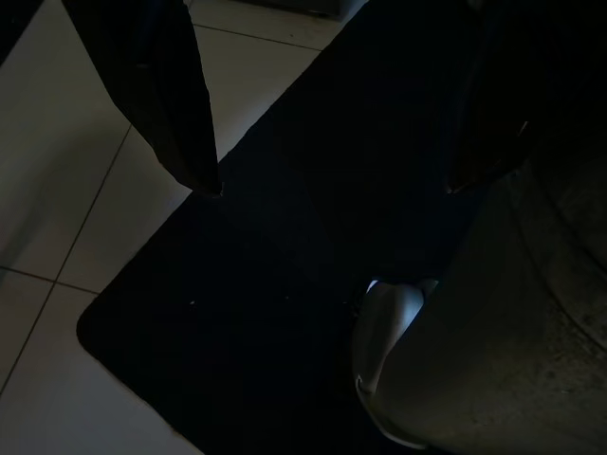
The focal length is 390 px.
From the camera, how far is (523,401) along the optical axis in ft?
0.363

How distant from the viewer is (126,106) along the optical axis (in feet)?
0.252

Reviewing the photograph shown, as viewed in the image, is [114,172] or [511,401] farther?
[114,172]

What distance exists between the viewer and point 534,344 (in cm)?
10.1

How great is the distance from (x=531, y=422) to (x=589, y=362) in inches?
1.16

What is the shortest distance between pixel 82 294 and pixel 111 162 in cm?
23.0

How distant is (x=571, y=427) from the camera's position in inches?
4.09

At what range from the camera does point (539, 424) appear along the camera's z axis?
11.1 centimetres

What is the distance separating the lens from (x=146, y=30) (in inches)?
2.65

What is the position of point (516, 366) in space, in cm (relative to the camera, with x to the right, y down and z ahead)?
(6.1, 4.1, 10.9)

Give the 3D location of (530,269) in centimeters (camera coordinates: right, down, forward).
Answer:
(5.6, 1.1, 9.4)

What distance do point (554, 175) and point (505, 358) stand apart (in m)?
0.061

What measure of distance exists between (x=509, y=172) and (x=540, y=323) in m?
0.039

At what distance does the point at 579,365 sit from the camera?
9.3 cm

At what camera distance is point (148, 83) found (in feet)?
0.232

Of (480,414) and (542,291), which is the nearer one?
(542,291)

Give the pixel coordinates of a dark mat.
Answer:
(275, 313)

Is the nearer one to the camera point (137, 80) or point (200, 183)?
point (137, 80)
